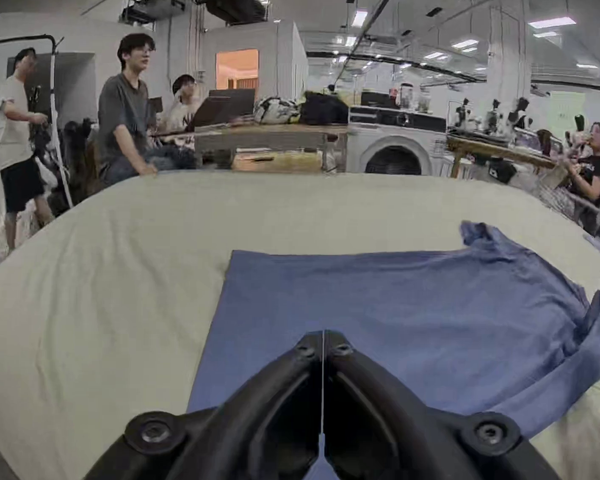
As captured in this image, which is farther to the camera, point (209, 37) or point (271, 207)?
point (209, 37)

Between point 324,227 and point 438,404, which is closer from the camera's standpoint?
point 438,404

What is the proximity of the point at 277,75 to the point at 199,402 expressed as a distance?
6.27 m

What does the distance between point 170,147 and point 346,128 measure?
966 millimetres

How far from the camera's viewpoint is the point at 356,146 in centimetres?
119.0

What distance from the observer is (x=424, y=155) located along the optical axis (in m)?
1.18

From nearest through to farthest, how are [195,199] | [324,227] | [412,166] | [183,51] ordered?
1. [324,227]
2. [195,199]
3. [412,166]
4. [183,51]

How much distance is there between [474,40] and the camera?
391.1 centimetres

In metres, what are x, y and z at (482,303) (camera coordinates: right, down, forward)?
(0.279, 0.103, 0.293)

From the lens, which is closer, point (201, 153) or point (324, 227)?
point (324, 227)

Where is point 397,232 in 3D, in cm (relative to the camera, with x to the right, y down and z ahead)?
(21.4, -1.6, 50.2)

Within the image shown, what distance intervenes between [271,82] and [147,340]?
242.90 inches

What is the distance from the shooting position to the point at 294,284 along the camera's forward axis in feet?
1.16

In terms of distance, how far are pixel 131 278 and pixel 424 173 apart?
4.682 feet

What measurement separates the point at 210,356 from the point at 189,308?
0.09m

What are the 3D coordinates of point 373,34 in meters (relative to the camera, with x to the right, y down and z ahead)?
(2.210, -6.520, 5.512)

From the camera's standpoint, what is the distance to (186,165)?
1296mm

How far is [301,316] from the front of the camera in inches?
11.92

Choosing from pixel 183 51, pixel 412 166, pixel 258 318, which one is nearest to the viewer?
pixel 258 318

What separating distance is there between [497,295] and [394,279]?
186mm

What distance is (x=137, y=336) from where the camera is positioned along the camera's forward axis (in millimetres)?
256

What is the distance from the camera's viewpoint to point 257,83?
16.901ft

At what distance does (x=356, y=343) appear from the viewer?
10.37 inches
